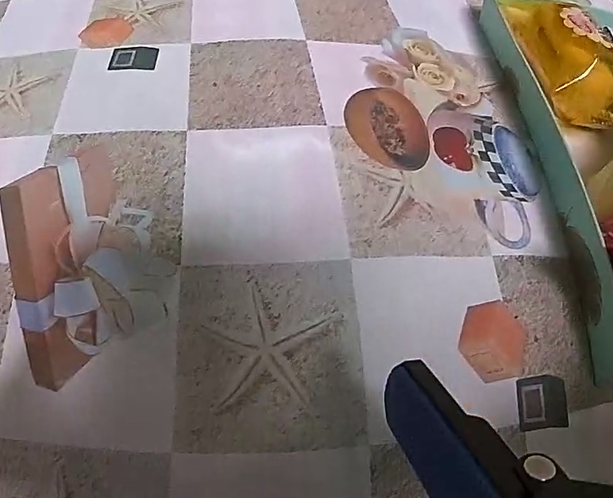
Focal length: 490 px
> distance camera the surface at (21, 432)
Measure in meters.
0.130 meters
> In this image, is the checked tablecloth seen at (259, 194) over 0.3 meters away from the camera?
no
> Depth comparison between the surface at (159, 134) and the surface at (246, 291): which is farther?
the surface at (159, 134)
> Find the depth of the surface at (25, 59). Measure in meters.
0.217 meters
> How long would a straight line from the checked tablecloth seen at (259, 194) to the surface at (278, 101) be in meters?
0.055 meters
> Can you tell if the surface at (225, 333) is more than 0.09 meters away from the camera?
yes
> Depth of the surface at (278, 101) from the viewer in meters?
0.217 meters
> The surface at (396, 431) — depth in meters?
0.113 meters
